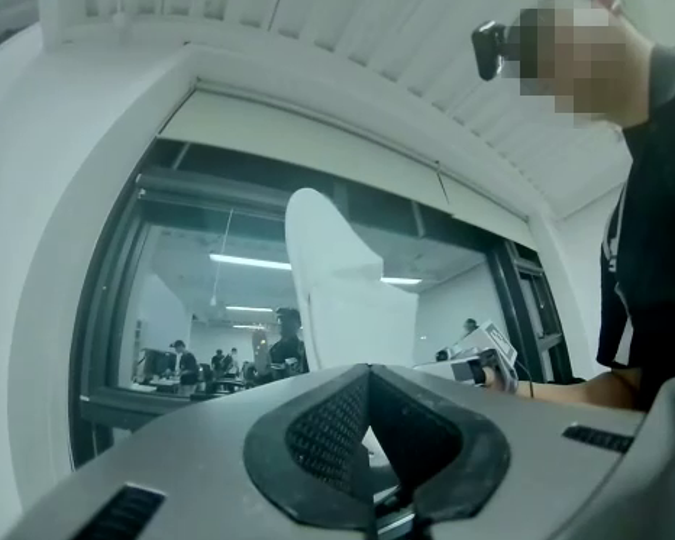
Input: Give me the depth of the spot at (551, 242). Tell me briefly.
Output: Maybe 6.0 feet.
Input: Looking at this photo, is the spot at (429, 139) or the spot at (391, 446) farther from where the picture was taken? Tell me briefly.
Output: The spot at (429, 139), by depth.
Input: Is the spot at (536, 117) less than 2 feet from the camera? (yes/no)
Output: no
Input: Find which of the spot at (548, 274) and the spot at (357, 437) lies farther from the camera. Answer in a sentence.
Output: That would be the spot at (548, 274).
